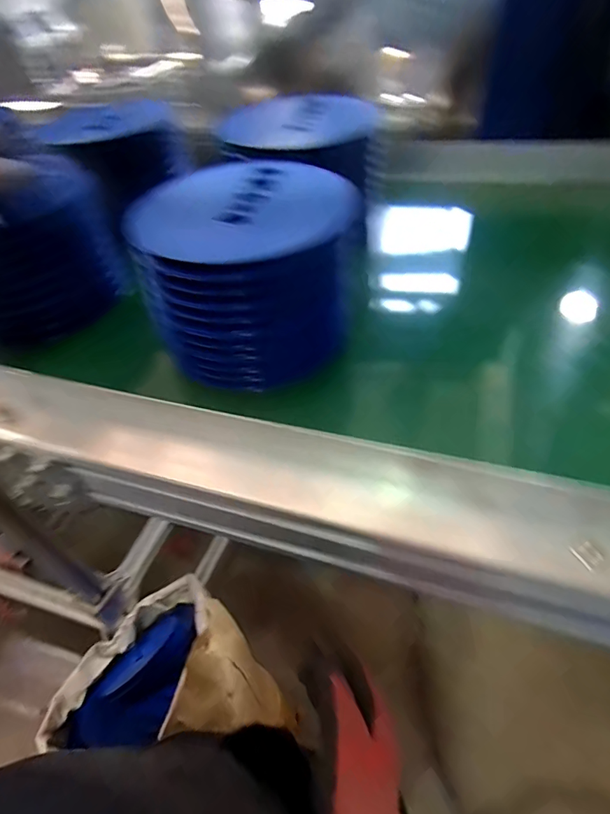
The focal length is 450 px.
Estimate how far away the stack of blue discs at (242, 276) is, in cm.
40.1
